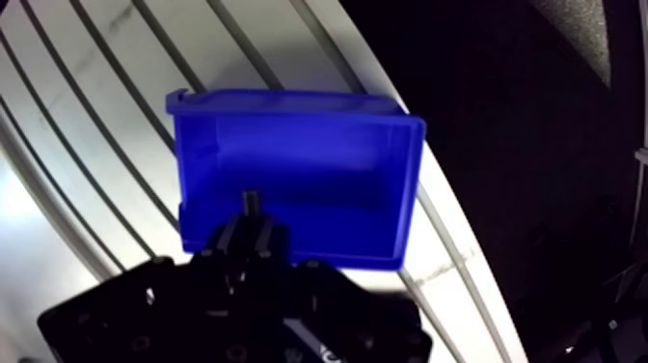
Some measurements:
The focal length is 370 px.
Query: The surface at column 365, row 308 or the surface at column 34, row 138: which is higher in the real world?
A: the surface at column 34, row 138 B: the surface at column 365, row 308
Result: B
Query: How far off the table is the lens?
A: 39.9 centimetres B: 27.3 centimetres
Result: B
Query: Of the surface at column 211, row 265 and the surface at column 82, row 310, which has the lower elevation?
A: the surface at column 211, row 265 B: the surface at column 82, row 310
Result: A
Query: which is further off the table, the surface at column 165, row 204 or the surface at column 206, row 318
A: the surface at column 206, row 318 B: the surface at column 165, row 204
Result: A
